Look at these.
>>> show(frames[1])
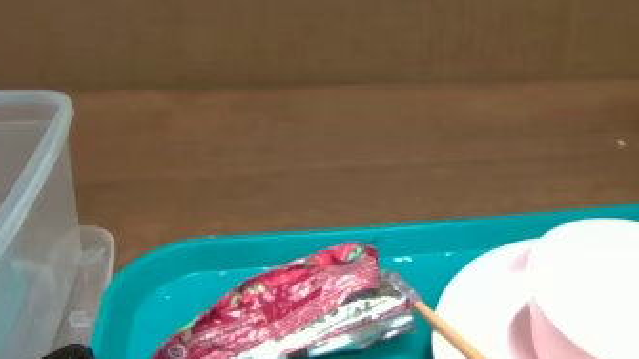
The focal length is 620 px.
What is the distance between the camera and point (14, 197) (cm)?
26.1 cm.

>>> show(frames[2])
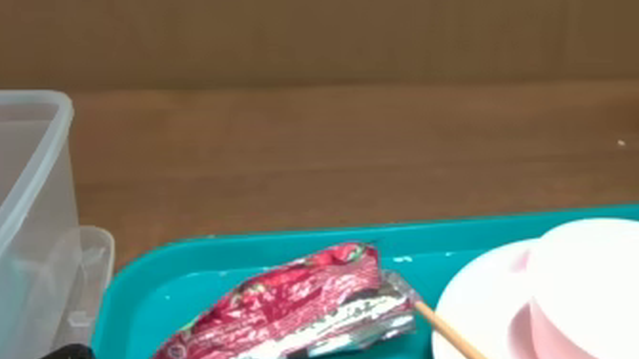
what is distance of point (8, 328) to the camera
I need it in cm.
Estimated at 26.3 cm.

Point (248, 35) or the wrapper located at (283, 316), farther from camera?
That's point (248, 35).

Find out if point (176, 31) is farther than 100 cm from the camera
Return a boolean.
false

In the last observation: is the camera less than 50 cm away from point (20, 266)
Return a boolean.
true

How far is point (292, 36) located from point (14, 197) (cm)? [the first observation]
Roughly 38.0 cm in a straight line.

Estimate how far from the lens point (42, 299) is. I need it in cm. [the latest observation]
Somewhere near 30.5 cm.

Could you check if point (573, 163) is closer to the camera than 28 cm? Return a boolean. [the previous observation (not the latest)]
false

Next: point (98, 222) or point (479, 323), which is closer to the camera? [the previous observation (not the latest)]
Looks like point (479, 323).

